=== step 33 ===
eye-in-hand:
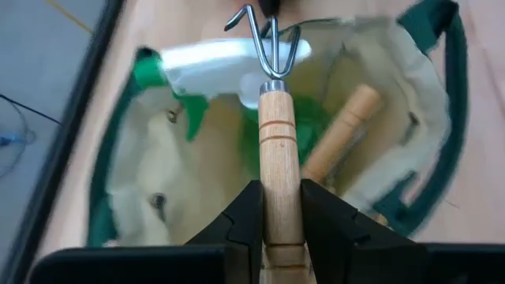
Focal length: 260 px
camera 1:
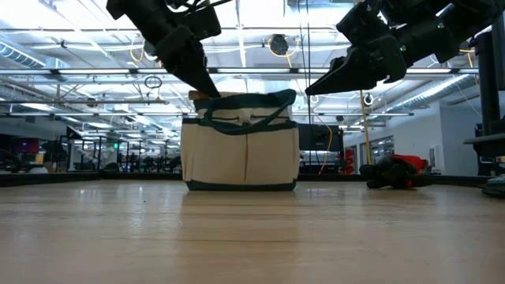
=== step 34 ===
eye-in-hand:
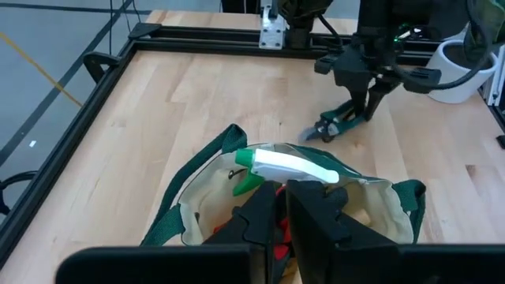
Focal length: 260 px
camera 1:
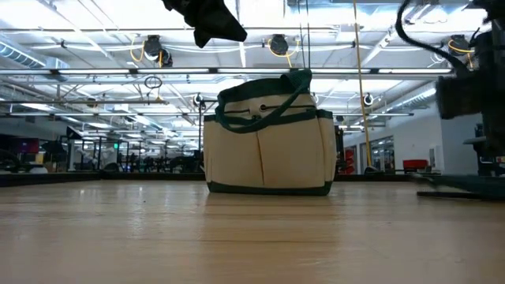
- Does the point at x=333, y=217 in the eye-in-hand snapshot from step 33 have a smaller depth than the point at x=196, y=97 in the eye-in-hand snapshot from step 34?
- Yes.
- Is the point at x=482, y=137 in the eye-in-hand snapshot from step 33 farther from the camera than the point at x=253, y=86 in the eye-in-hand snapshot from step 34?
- No.
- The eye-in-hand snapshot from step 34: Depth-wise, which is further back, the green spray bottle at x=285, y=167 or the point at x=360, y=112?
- The point at x=360, y=112.
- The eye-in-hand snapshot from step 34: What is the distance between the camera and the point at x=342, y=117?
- Roughly 42.4 cm.
